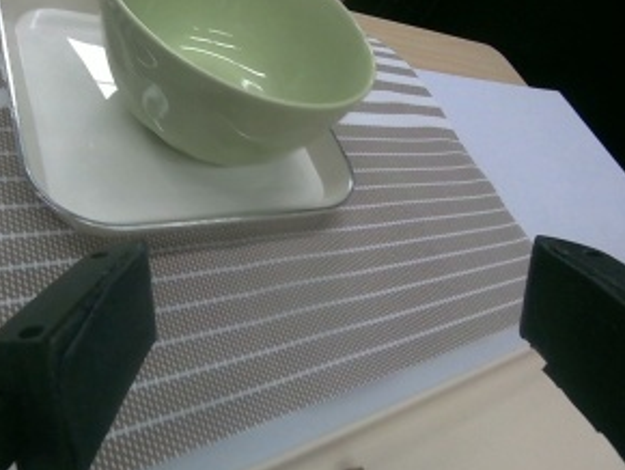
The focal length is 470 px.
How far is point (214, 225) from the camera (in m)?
0.200
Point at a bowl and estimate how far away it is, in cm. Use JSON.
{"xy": [240, 54], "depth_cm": 25.1}
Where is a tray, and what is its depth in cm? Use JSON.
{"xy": [119, 184], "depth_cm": 19.3}
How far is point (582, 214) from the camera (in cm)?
38.7
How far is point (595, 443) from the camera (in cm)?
23.9
